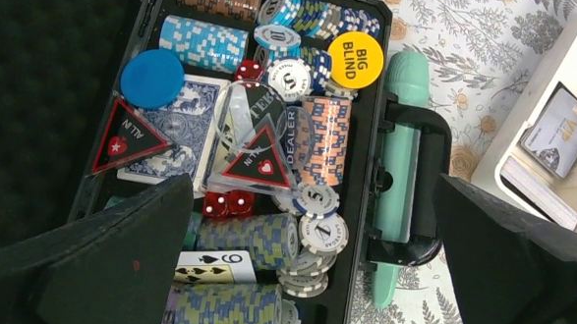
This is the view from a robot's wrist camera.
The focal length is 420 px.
### How deep is the silver VIP card relative to the fingertips, in the gripper's pointing direction? [inches] Answer in JSON.
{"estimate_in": 7.7}

### Tell me which way, left or right, the TCP should go for the silver VIP card. Answer in JSON.
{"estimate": "right"}

